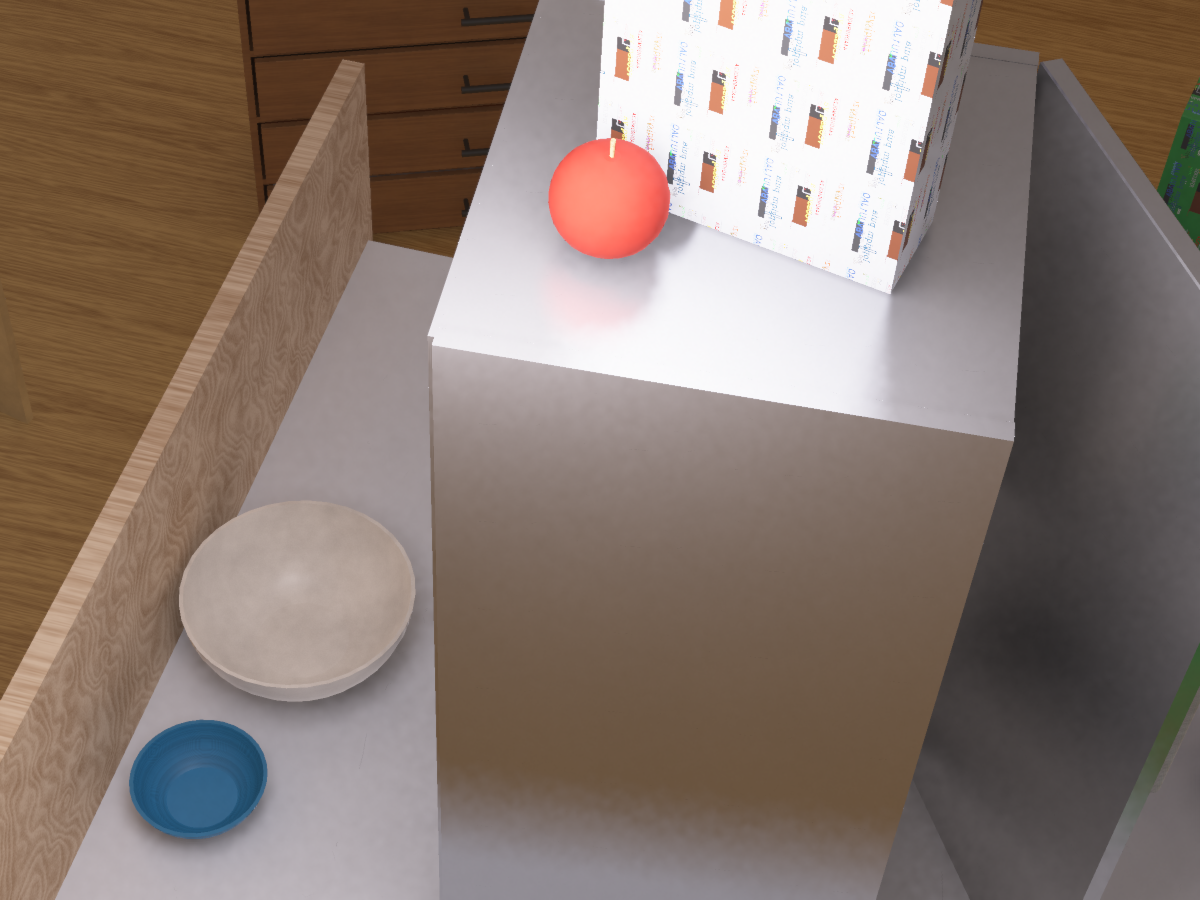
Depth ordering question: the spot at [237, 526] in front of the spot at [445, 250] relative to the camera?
yes

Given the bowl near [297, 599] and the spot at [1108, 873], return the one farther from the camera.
That's the bowl near [297, 599].

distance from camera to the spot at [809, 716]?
That's 1.16 m.

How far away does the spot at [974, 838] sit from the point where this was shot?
Roughly 1.49 m from the viewpoint.

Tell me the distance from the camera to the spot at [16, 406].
The depth is 2.97 m.

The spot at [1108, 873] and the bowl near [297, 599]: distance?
Just about 0.69 m.

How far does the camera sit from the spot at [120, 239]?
It's roughly 3.25 m from the lens.

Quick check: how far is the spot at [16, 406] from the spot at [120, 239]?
I'd say 0.40 m.

